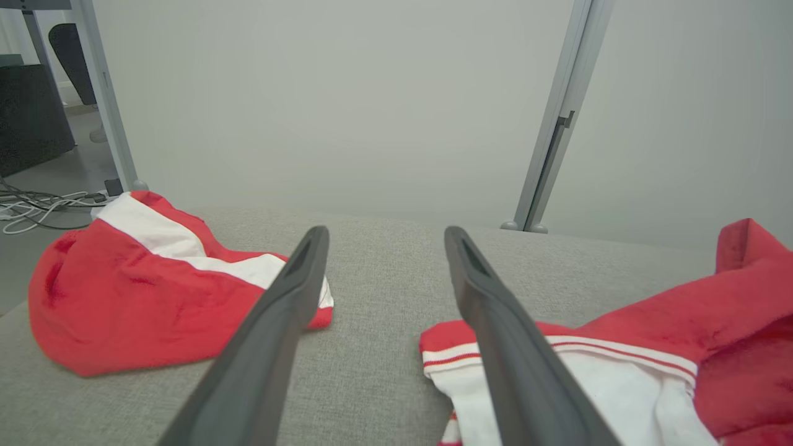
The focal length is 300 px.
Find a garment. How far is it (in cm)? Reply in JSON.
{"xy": [144, 293], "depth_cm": 22.5}
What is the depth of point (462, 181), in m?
0.687
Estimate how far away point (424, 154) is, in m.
0.668
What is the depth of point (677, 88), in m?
0.556
